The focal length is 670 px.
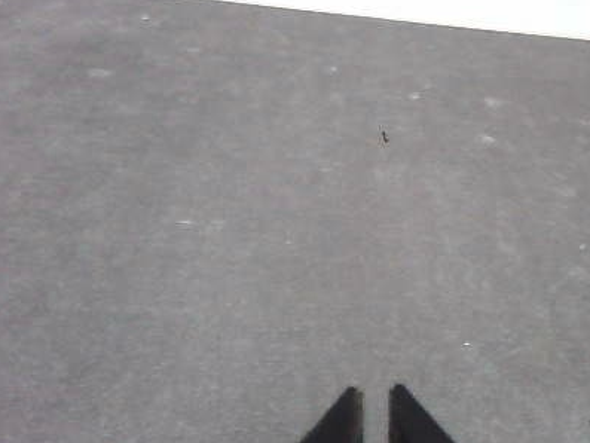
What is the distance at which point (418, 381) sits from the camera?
10.85 inches

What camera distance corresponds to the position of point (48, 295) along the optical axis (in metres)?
0.313

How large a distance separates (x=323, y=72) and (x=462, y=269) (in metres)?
0.272

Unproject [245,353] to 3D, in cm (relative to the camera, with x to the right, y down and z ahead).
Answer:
(-2.0, 5.6, 28.7)

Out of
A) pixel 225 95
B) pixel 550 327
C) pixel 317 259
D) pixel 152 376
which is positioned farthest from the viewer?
pixel 225 95

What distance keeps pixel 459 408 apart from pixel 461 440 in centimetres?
1.7

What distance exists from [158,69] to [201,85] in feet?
0.147

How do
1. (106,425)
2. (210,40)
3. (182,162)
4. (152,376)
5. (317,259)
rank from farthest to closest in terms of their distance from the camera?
(210,40)
(182,162)
(317,259)
(152,376)
(106,425)

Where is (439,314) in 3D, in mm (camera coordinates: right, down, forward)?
(68, 44, 312)

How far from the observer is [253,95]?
510 mm

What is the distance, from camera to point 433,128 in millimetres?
486

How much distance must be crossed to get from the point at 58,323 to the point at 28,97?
0.235 meters

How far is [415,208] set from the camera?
39.0 cm

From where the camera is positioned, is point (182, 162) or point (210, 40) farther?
point (210, 40)

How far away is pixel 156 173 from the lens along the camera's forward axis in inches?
16.06

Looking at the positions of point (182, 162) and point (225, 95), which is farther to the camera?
point (225, 95)

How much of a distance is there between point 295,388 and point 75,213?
0.165 m

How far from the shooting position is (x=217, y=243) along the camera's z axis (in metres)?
0.352

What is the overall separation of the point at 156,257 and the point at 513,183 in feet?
0.747

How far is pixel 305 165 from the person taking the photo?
0.426 meters

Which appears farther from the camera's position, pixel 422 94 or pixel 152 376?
pixel 422 94

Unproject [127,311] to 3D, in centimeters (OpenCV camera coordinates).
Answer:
(-7.3, 4.0, 30.6)

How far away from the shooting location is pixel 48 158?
414 millimetres
